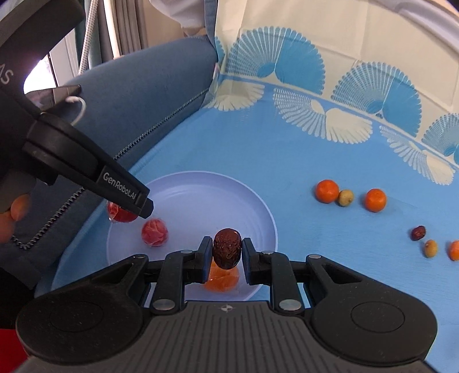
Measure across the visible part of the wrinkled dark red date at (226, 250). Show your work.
Physical size ≈ 2.7 cm
Opposite edges: (225, 269), (228, 228)
Size in the image = √((228 − 225)² + (269 − 228)²) = 41 px
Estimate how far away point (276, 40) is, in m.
0.444
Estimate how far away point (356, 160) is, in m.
0.375
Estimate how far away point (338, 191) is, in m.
0.300
